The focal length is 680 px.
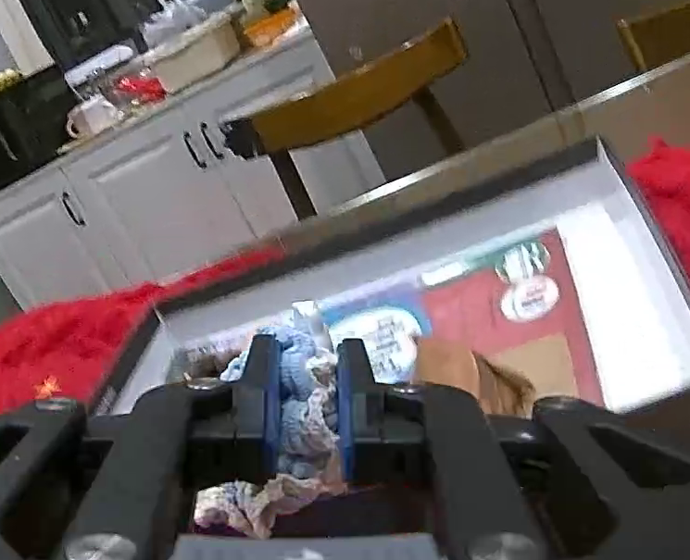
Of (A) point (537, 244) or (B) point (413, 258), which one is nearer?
(A) point (537, 244)

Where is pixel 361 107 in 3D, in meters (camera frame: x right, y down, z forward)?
(0.030, -0.296, 1.168)

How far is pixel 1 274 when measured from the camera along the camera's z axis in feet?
7.178

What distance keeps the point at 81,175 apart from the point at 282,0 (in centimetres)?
80.4

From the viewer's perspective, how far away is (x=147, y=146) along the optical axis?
6.295 feet

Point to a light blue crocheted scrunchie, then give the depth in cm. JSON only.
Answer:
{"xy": [296, 387], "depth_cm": 12.9}

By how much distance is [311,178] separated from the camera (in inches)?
76.02

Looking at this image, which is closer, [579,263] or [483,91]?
[579,263]

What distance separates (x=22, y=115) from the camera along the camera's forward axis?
6.373 feet

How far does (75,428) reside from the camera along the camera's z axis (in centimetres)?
8.6

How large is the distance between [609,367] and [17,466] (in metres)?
0.256

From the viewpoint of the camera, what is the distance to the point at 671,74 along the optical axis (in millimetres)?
546

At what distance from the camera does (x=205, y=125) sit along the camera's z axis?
1.879 m

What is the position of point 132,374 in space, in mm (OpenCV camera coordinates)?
(-138, 65, 441)

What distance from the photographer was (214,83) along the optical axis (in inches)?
72.15

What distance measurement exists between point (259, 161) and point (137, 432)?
6.150ft

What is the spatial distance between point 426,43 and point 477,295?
0.811 metres

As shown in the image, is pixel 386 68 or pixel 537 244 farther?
pixel 386 68
